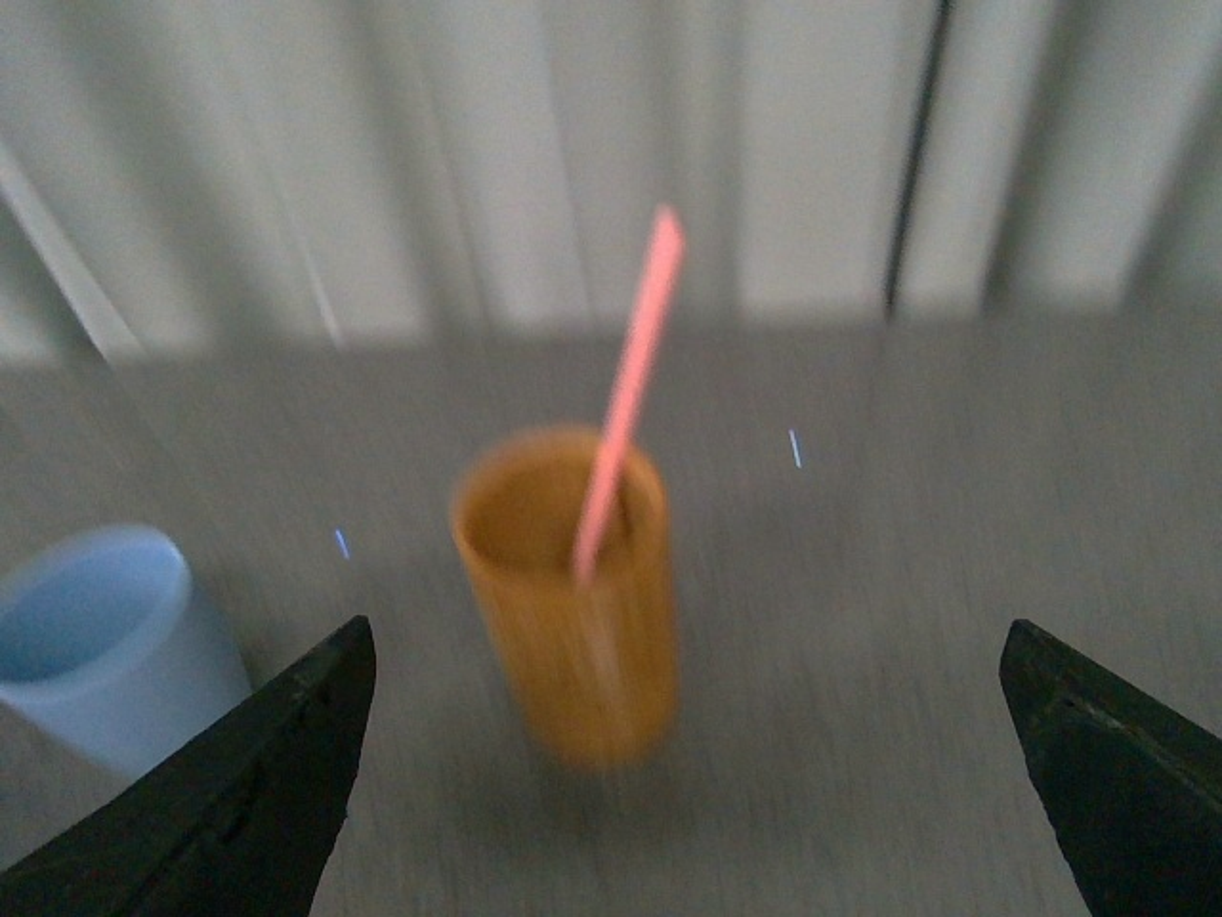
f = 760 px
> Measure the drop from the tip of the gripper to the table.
252 millimetres
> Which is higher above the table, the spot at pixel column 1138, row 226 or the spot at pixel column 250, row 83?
the spot at pixel column 250, row 83
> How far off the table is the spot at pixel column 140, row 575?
107 millimetres
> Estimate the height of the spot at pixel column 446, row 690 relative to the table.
0 millimetres
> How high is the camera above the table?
333 millimetres
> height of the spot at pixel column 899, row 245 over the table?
89 millimetres
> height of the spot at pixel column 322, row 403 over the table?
0 millimetres
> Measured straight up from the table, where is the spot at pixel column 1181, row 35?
225 millimetres
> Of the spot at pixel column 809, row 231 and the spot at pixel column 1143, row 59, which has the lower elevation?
the spot at pixel column 809, row 231
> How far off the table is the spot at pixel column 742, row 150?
168 millimetres
